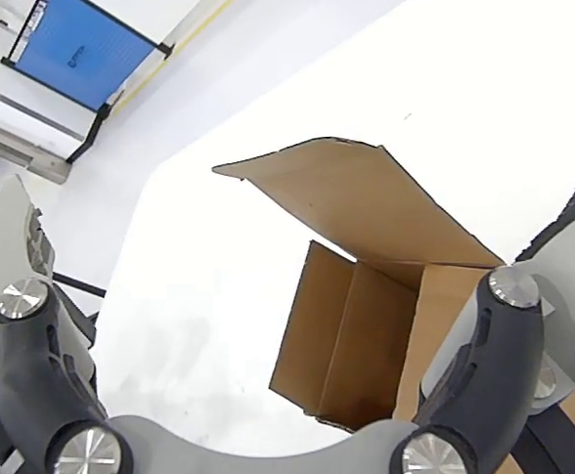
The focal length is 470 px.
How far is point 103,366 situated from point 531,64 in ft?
2.037

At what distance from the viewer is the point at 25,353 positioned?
3.05 inches

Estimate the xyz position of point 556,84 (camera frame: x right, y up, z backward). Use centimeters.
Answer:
(17.1, 9.4, -28.3)

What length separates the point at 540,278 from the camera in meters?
0.088

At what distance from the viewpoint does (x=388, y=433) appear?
0.227 feet

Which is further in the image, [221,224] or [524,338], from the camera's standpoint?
[221,224]

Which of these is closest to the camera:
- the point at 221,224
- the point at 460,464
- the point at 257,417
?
the point at 460,464

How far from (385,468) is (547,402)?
3.9 cm

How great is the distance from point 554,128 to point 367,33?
0.264 meters

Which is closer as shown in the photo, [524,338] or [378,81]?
[524,338]

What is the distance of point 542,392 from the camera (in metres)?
0.086

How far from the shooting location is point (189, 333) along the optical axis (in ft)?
1.719

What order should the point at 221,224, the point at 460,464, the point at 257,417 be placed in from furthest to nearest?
1. the point at 221,224
2. the point at 257,417
3. the point at 460,464

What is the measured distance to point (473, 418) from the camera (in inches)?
2.82

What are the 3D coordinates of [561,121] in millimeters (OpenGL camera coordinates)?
(165, 67, -273)

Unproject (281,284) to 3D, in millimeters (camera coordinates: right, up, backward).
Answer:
(-10, -43, -433)

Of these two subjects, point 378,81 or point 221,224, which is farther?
point 221,224

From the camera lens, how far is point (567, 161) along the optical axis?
263mm

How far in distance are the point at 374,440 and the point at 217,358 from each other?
412mm

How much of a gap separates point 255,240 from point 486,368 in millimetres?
423

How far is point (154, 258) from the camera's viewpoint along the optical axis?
0.674 metres

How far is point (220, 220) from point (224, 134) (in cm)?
15.5

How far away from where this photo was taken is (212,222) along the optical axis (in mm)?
580
